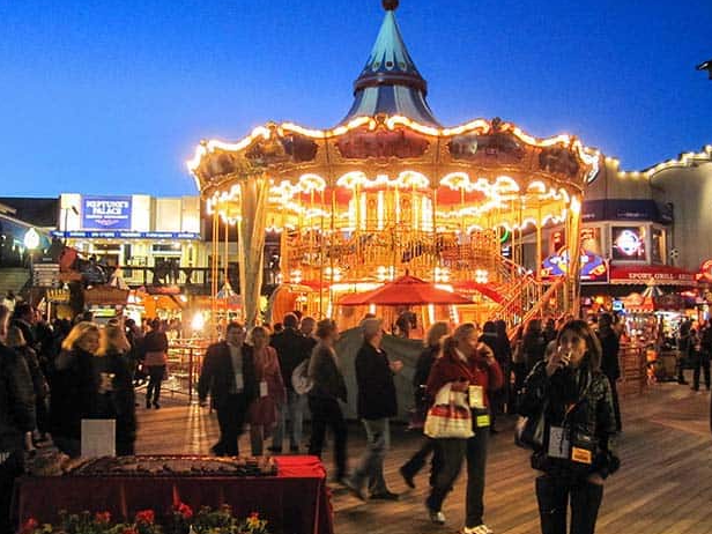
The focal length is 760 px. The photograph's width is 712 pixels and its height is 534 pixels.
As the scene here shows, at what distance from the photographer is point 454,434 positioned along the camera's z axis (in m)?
5.68

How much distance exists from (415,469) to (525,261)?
3960 cm

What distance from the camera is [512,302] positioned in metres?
17.4

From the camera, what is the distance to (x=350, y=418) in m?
11.5

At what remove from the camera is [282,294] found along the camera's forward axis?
64.1 ft

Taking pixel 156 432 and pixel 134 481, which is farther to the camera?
pixel 156 432

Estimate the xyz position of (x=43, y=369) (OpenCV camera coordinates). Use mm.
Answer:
(-4325, 1414, 10475)

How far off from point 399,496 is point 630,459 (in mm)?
3522

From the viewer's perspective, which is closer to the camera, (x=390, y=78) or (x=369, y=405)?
(x=369, y=405)

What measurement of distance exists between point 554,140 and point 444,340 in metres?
11.1

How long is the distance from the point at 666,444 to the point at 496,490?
3982 mm

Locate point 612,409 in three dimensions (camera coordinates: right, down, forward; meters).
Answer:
(1.32, 0.74, 3.94)

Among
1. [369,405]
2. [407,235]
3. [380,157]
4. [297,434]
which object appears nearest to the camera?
[369,405]

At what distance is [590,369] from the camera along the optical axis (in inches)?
157

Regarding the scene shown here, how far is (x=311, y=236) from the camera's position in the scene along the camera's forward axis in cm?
1900

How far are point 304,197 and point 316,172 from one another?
274 inches

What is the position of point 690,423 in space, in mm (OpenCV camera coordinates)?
(5383, 2519, 12309)

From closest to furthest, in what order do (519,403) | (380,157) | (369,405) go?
1. (519,403)
2. (369,405)
3. (380,157)

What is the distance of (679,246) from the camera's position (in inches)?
1467

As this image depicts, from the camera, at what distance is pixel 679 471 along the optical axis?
8325 millimetres

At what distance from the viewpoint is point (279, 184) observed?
17356mm

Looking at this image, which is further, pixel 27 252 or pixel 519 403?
pixel 27 252

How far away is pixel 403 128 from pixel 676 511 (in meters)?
9.89
